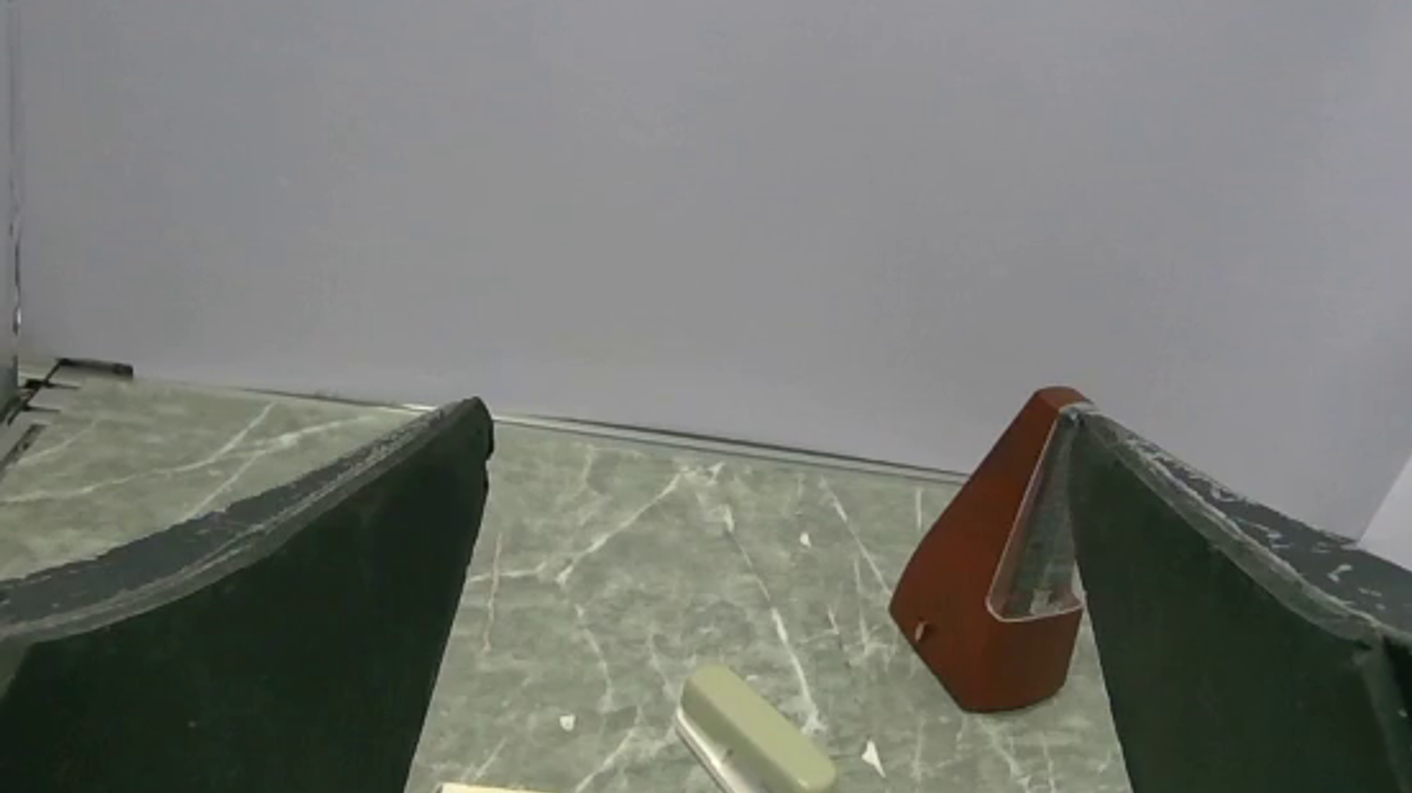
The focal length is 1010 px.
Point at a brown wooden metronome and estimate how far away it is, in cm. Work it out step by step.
Location: (986, 602)
Edge pixels: (986, 710), (989, 454)
Size in pixels = √((989 − 986)² + (710 − 454)²) = 256 px
Physical size ≈ 16.3 cm
Distance from the camera = focal length × physical size ÷ size in pixels = 1010 × 16.3 ÷ 256 = 64.3 cm
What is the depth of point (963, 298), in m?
0.846
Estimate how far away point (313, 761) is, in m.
0.099
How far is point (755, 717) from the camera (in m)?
0.527
